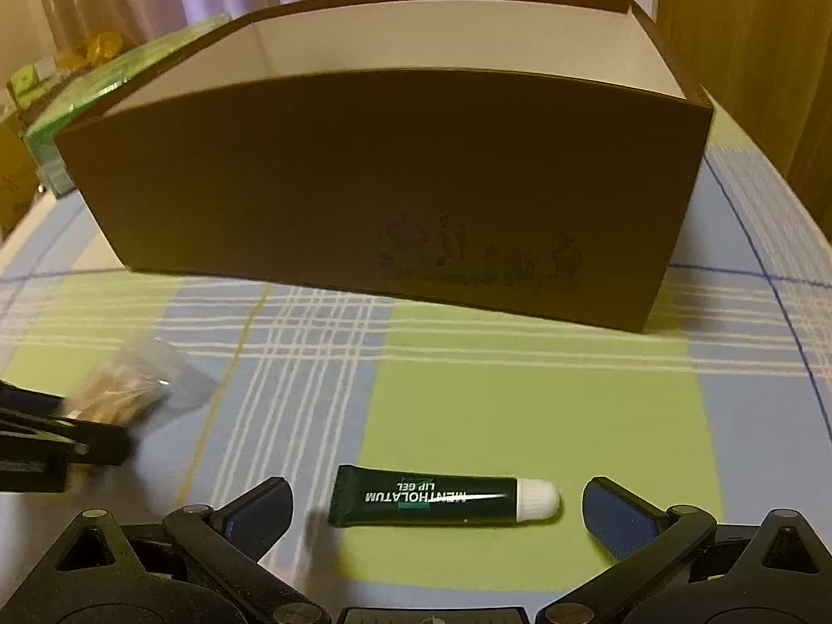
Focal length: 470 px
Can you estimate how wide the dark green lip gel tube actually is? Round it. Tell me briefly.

Something like 0.02 m.

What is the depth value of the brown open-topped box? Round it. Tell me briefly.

Roughly 0.18 m.

